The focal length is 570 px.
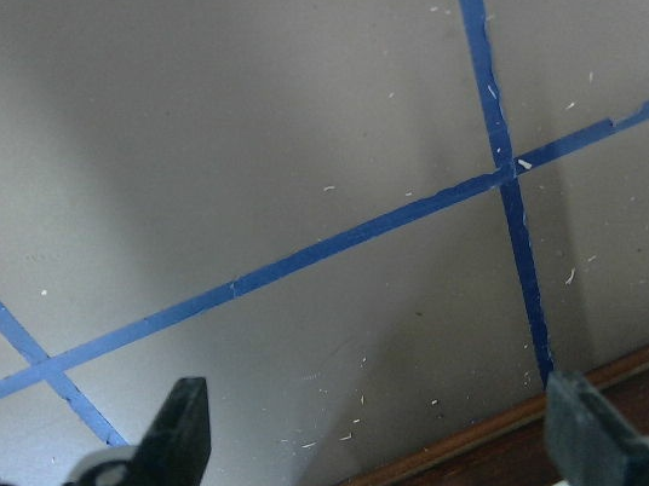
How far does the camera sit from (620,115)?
0.861ft

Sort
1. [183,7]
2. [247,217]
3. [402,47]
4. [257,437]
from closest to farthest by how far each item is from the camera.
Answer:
[183,7], [402,47], [247,217], [257,437]

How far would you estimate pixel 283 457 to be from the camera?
335 millimetres

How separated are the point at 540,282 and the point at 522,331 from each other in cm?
3.4

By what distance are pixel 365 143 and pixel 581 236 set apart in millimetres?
133

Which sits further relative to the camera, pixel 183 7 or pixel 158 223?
pixel 158 223

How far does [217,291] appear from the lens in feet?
0.882

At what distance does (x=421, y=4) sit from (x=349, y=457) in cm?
25.9

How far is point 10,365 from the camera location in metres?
0.268

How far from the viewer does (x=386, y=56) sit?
22.9cm

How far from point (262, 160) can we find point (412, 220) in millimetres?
78

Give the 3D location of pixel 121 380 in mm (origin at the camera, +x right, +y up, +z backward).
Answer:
(-101, -68, -284)

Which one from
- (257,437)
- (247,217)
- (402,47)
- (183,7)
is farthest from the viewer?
(257,437)

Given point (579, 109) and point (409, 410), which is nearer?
point (579, 109)

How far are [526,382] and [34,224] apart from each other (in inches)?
11.07

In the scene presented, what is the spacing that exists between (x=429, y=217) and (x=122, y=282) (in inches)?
5.70

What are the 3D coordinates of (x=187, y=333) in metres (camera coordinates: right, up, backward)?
(-0.067, -0.044, -0.278)

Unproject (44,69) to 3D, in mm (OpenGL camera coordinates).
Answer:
(-102, 63, -209)

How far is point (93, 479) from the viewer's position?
0.317 ft

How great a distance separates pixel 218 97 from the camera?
22.5 centimetres

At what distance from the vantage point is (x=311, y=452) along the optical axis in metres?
0.338

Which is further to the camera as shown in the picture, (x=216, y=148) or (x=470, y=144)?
(x=470, y=144)

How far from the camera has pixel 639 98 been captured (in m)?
0.260
